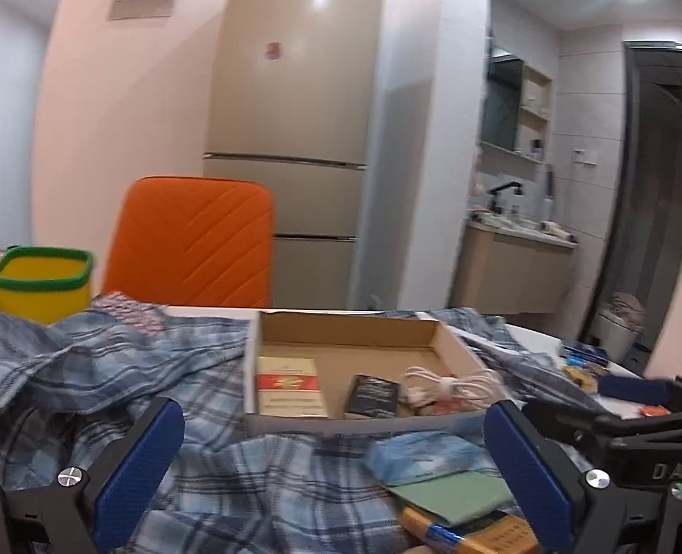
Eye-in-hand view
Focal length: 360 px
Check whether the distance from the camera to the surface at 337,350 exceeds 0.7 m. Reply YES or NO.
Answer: NO.
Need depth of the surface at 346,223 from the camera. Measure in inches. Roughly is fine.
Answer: 47 in.
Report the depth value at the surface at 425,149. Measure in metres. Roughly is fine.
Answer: 1.27 m.
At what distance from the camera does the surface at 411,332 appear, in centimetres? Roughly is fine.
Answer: 46 cm.
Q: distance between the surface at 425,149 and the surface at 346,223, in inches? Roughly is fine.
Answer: 17 in.
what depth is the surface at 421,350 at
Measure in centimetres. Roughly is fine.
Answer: 46 cm.
